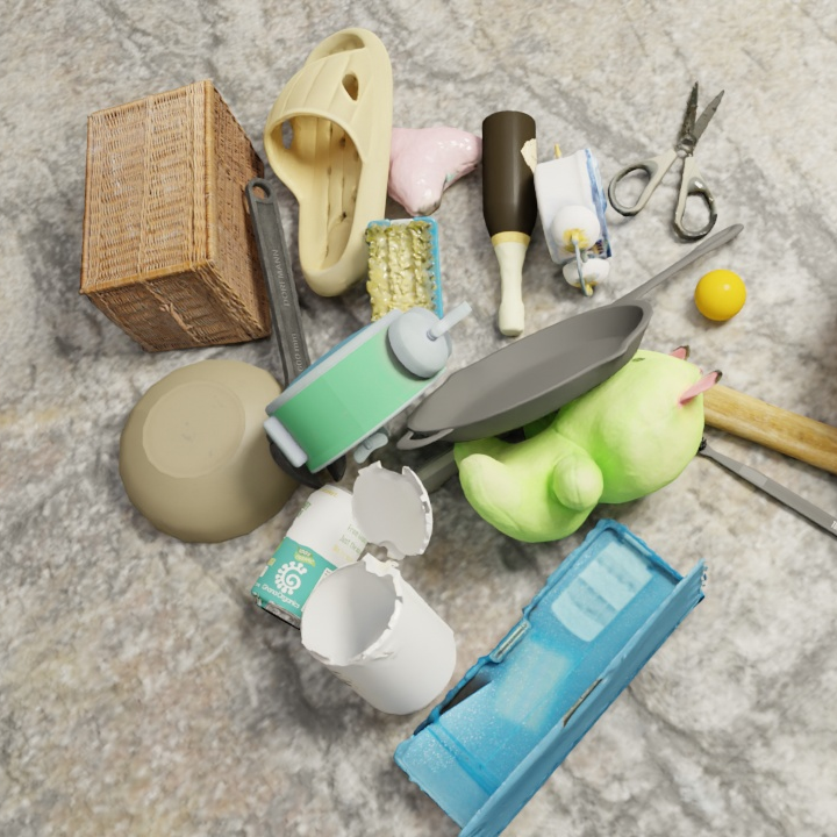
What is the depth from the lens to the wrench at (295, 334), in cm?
84.8
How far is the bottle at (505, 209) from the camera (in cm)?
87.5
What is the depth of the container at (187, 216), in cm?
87.9
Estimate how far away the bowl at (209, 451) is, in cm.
83.2
